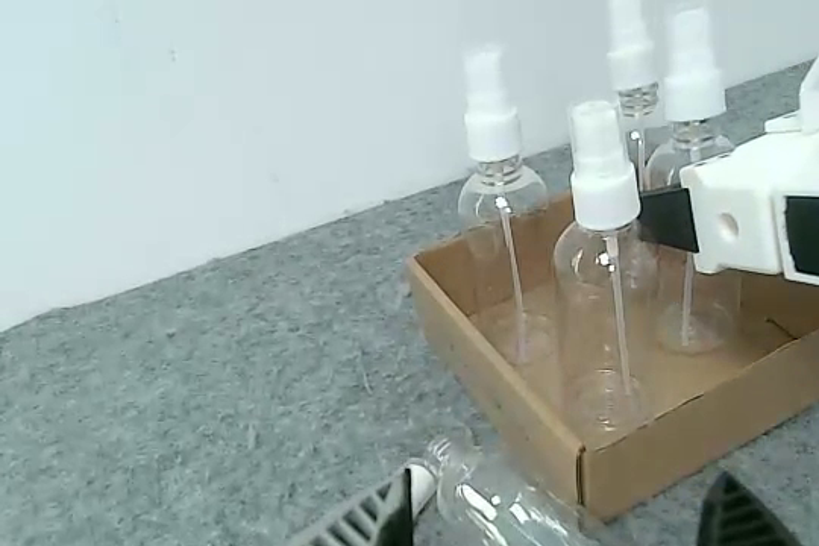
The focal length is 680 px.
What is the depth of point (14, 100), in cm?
36.6
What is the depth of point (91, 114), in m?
0.38
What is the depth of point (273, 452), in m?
0.32
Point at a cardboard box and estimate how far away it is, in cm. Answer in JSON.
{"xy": [800, 351], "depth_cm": 26.5}
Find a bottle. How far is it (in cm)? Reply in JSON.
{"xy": [504, 191], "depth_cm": 28.7}
